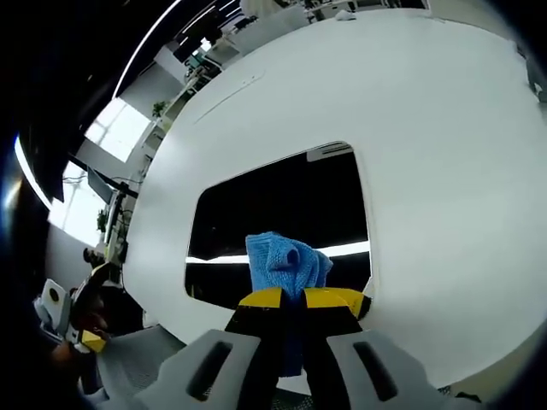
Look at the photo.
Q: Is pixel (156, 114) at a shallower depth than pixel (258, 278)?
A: No.
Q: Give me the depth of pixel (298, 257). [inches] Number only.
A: 4.2
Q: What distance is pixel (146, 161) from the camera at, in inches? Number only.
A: 150.7
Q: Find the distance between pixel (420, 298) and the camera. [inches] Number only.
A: 3.3
